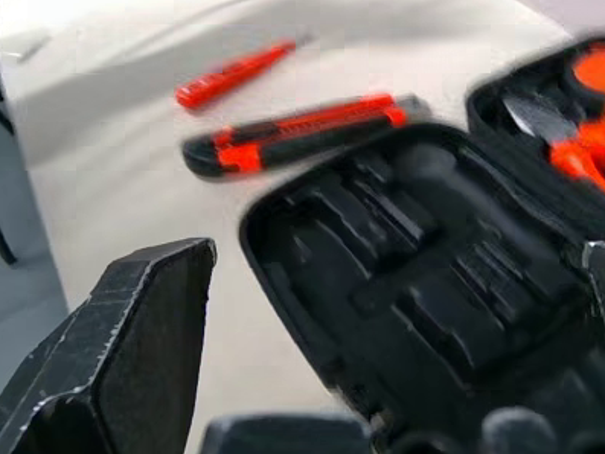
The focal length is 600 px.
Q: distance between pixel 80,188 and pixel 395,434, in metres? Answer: 0.255 m.
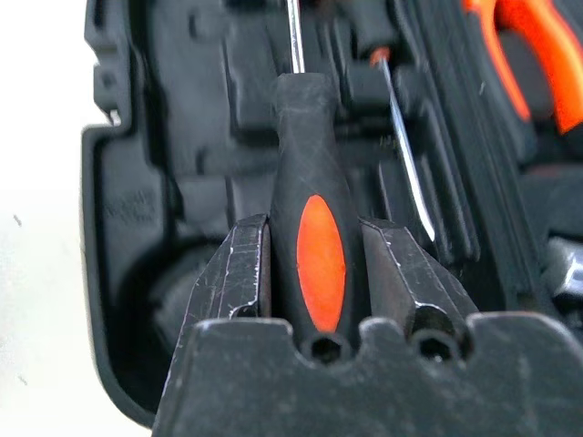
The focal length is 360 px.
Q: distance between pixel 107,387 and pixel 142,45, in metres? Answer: 0.127 m.
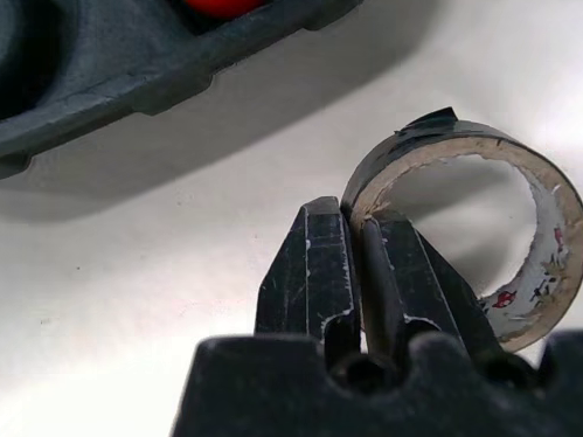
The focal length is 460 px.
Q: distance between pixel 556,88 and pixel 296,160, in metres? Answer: 0.071 m.
